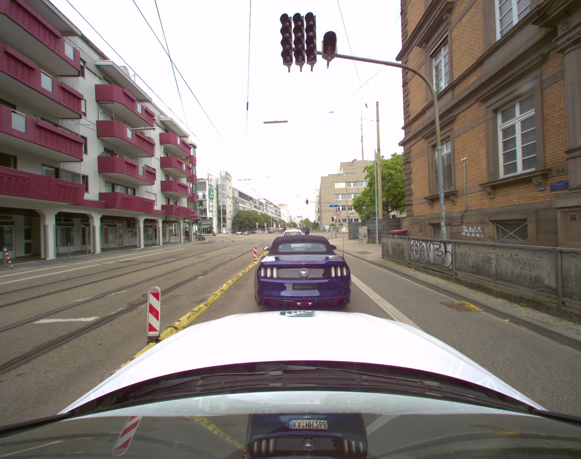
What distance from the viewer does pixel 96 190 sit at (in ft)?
54.6

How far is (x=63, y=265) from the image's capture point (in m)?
11.6

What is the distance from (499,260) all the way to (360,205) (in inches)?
914

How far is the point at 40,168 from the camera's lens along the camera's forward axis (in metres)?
12.9

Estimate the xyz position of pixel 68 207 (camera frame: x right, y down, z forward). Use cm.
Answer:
(-1509, -135, 1451)

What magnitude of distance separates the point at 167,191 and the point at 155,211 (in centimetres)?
307

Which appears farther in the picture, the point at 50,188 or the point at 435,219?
the point at 50,188

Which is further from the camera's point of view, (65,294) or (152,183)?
(152,183)

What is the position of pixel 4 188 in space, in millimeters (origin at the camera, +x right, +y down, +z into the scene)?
(-13636, -1833, 10213)

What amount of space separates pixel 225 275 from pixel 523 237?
9.16 meters

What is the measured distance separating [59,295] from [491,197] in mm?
13027

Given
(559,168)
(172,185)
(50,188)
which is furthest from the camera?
(172,185)

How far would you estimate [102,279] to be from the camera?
728 centimetres

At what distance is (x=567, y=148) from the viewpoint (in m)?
4.97

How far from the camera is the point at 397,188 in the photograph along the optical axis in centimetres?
2412

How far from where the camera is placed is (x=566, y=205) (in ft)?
16.2

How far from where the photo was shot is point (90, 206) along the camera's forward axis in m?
15.6

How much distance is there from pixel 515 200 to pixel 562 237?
1.88 metres

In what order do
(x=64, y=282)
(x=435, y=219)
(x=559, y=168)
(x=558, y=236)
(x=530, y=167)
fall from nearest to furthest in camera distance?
(x=558, y=236) → (x=559, y=168) → (x=530, y=167) → (x=64, y=282) → (x=435, y=219)

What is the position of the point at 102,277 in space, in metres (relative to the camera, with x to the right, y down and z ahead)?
(-6.81, 1.71, 7.70)

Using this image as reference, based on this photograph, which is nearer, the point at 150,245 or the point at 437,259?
the point at 437,259

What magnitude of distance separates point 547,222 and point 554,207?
0.62 meters

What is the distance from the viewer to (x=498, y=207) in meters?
7.07
